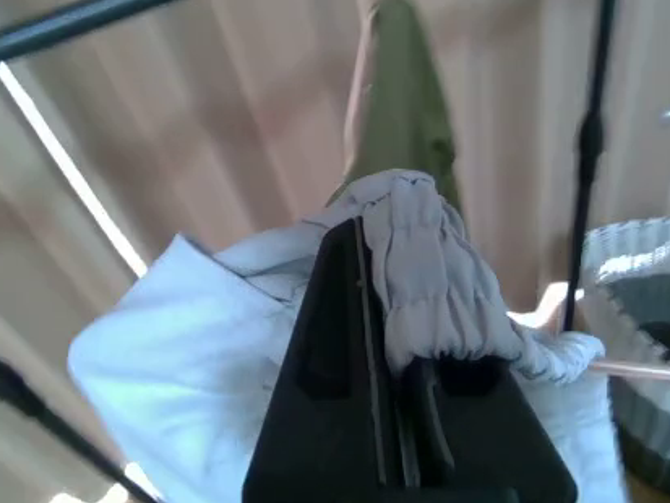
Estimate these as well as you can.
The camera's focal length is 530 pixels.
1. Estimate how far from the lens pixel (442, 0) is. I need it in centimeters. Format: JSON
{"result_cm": 76.4}
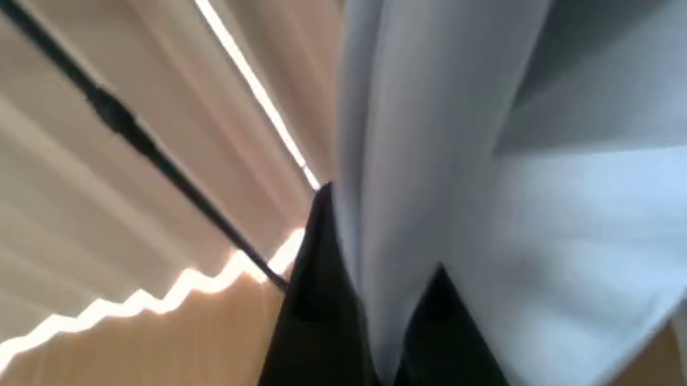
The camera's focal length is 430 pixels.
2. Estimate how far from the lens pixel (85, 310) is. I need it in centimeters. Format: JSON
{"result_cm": 133.0}
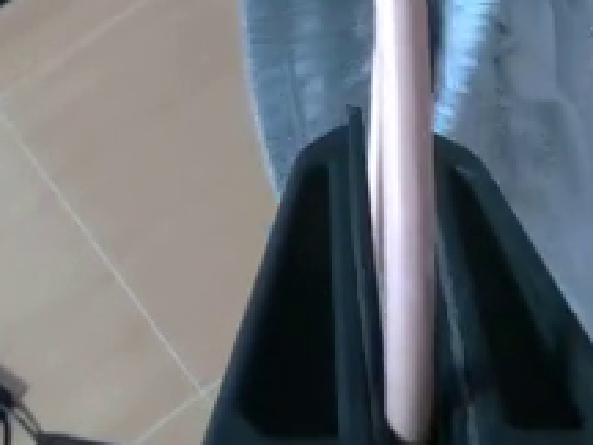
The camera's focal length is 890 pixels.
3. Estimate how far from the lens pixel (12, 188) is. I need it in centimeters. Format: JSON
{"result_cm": 163.5}
